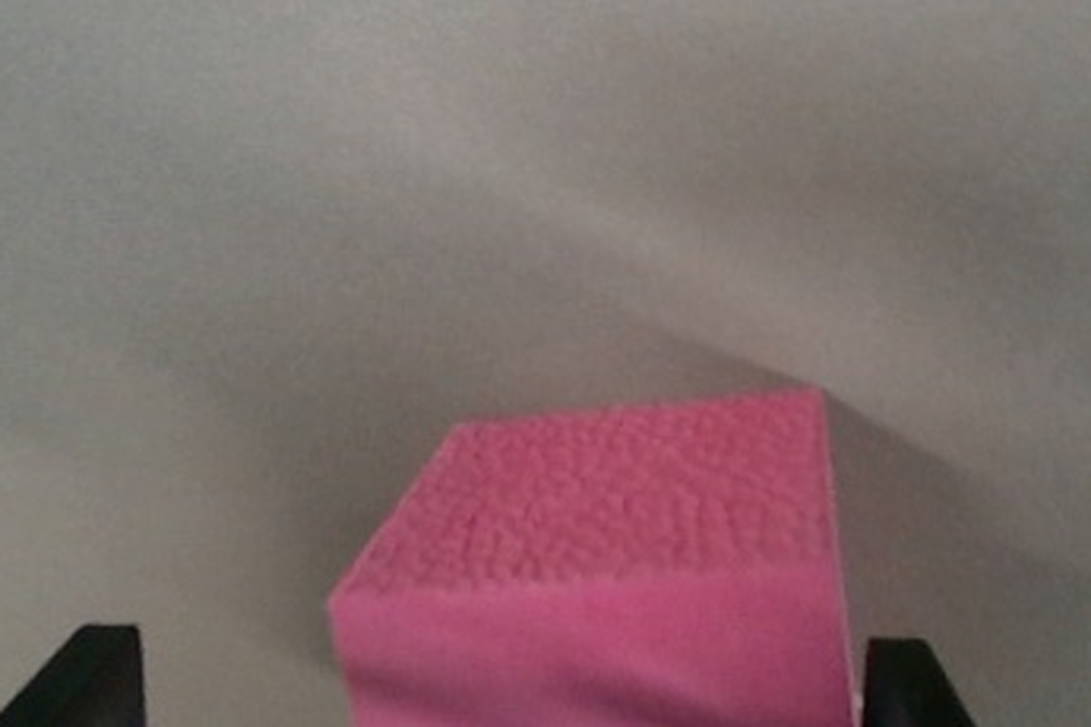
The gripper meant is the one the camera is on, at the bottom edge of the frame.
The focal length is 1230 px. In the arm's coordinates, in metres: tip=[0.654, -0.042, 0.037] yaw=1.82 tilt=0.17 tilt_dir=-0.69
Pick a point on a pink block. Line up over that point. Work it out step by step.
Pink block: at (589, 627)
Going straight down, the gripper lands at: (505, 701)
Error right in the picture ≈ 0.014 m
Error up in the picture ≈ 0.022 m
Picture right, in the arm's axes = (cos(yaw), sin(yaw)) = (cos(1.82), sin(1.82)) = (-0.247, 0.969)
Picture up, in the arm's axes = (-sin(yaw), cos(yaw)) = (-0.969, -0.247)
Move = error right × picture right + error up × picture up = 0.014 × (-0.247, 0.969) + 0.022 × (-0.969, -0.247) = (-0.025, 0.008) m
New position = tip + move = (0.654, -0.042) + (-0.025, 0.008) = (0.629, -0.034) m
Distance to move = √((-0.025)² + 0.008²) = 0.026 m
Lined up to begin with (within 0.02 m)? 0.026 ≥ 0.02, so no
